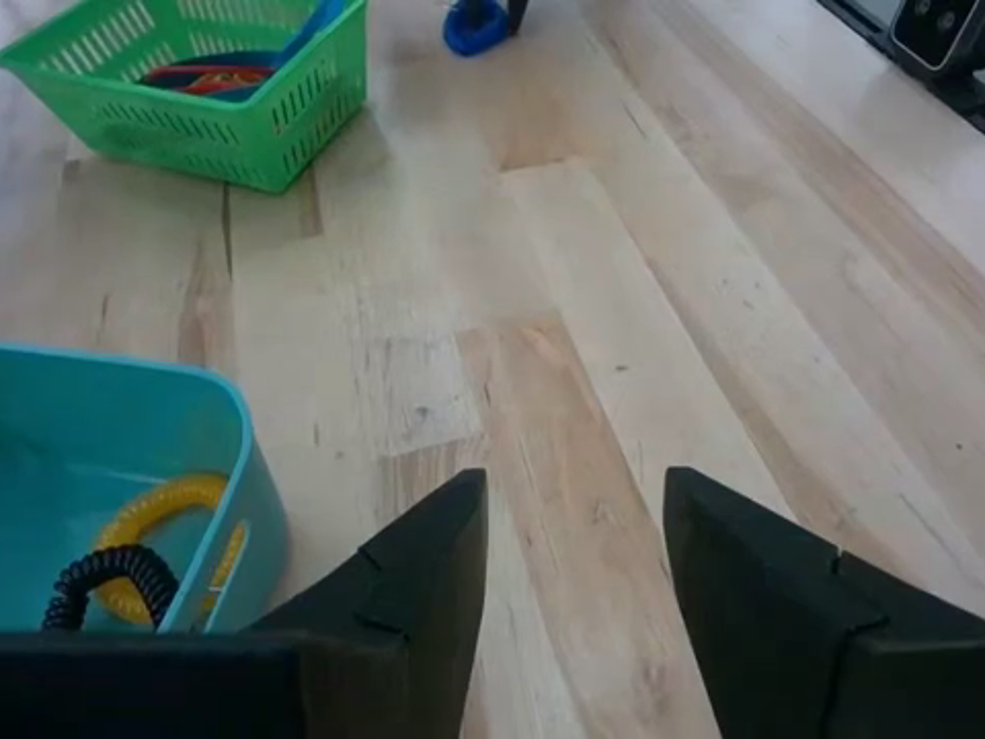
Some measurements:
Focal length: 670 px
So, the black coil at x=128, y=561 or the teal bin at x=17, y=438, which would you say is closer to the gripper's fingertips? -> black coil
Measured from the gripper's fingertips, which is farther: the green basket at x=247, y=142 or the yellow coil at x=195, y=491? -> green basket
